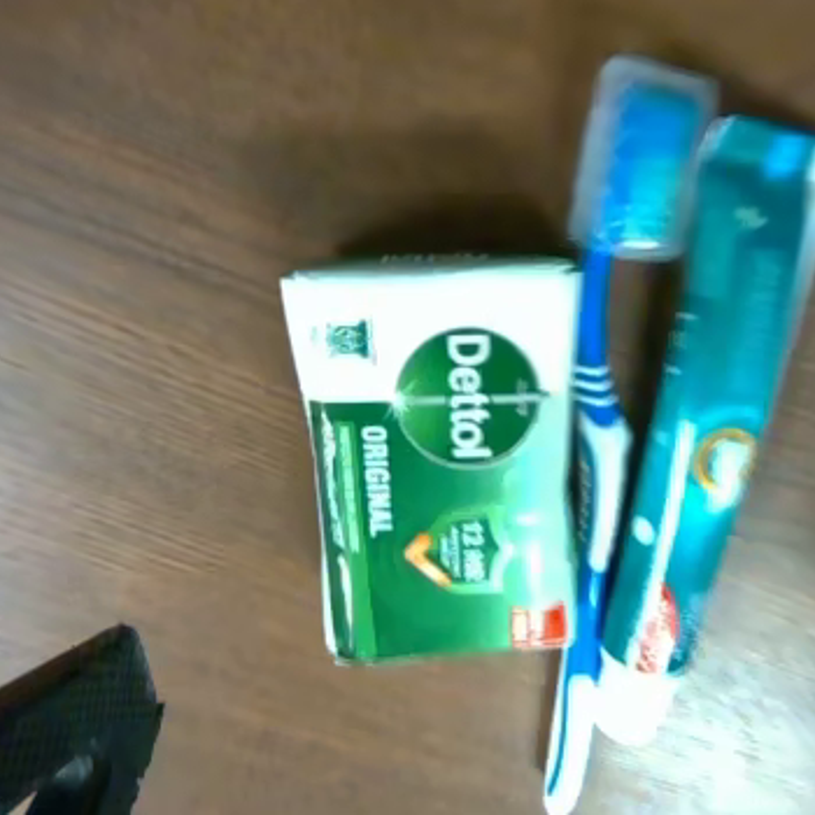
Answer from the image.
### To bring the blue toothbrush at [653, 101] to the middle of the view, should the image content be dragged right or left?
left

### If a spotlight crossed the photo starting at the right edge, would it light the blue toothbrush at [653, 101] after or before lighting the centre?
before

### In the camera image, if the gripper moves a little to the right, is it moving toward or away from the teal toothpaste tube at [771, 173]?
toward

